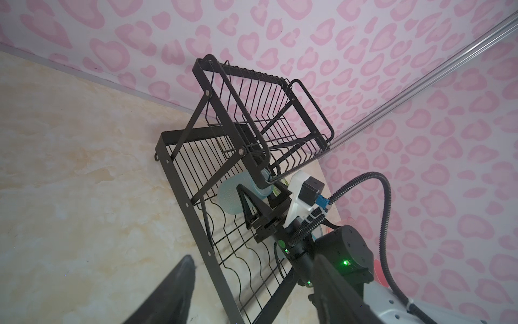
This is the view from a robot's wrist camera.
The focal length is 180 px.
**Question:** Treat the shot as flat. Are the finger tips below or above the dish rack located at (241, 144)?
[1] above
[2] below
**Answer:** [2]

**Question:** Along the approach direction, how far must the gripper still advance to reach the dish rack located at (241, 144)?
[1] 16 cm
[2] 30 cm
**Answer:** [1]

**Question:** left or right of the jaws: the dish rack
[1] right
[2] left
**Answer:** [2]

